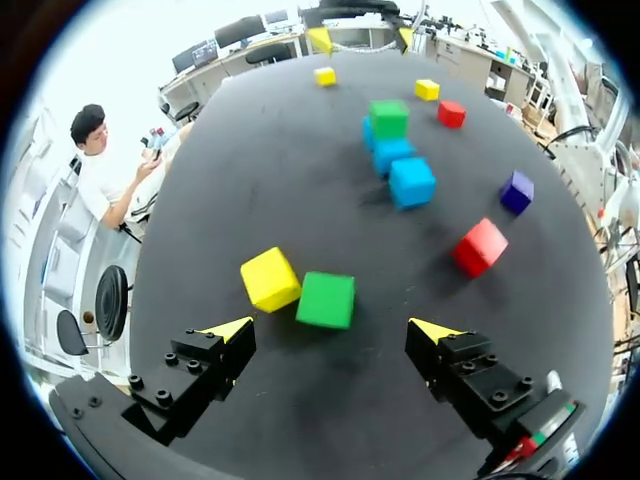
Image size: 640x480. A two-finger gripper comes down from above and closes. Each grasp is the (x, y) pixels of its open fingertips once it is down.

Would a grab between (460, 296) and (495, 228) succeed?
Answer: Yes

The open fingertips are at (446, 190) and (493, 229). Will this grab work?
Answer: No

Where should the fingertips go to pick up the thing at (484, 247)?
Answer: [[437, 225], [506, 281]]

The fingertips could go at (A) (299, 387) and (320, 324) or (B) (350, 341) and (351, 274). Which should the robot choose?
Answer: B

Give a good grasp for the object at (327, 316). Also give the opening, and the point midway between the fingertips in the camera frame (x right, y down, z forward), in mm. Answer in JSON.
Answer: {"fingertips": [[298, 333], [361, 279]], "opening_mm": 59, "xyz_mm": [0, 43, 142]}

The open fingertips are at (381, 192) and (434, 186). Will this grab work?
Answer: Yes

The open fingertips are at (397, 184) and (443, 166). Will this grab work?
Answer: No

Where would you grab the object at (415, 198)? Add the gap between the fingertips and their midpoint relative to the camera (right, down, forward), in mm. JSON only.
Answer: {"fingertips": [[371, 196], [439, 179]], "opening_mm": 75, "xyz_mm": [73, -54, 180]}

